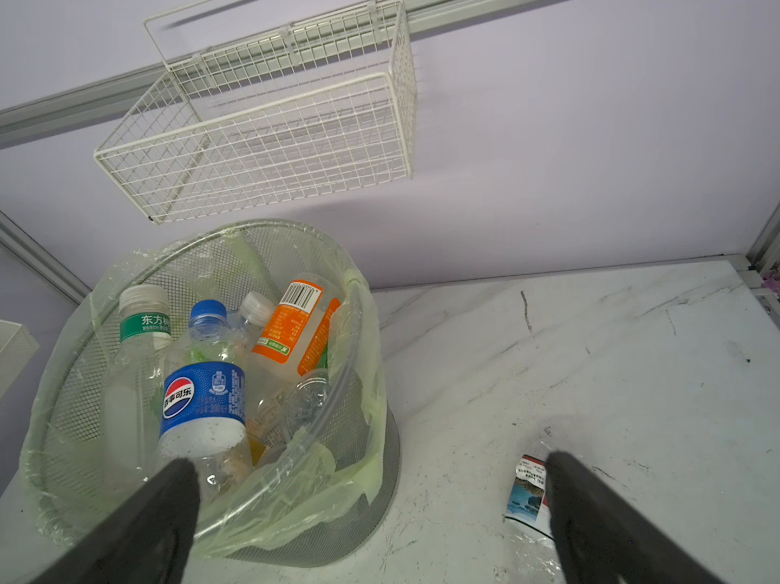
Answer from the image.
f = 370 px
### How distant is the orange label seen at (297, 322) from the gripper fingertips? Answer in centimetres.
24.0 cm

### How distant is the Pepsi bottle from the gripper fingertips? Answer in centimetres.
19.5 cm

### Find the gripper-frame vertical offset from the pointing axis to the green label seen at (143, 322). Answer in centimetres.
9.7 cm down

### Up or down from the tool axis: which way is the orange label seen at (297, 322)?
down

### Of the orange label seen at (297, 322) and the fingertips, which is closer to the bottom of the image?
the fingertips

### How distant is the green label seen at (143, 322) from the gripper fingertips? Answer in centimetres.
30.1 cm

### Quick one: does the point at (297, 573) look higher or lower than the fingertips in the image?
lower

